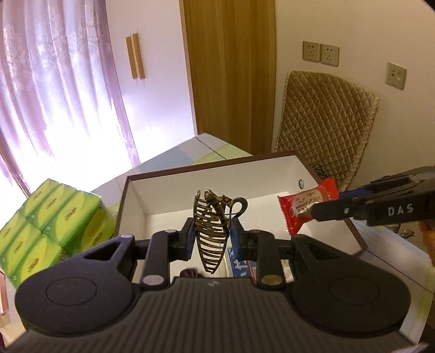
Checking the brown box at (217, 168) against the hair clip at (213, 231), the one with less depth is the hair clip.
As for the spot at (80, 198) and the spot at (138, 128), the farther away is the spot at (138, 128).
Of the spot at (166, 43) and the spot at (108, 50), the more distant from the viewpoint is the spot at (108, 50).
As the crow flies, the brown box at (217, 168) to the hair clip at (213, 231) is 24.9 cm.
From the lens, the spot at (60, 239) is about 26.8 cm away.
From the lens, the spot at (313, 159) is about 84.8 cm away.
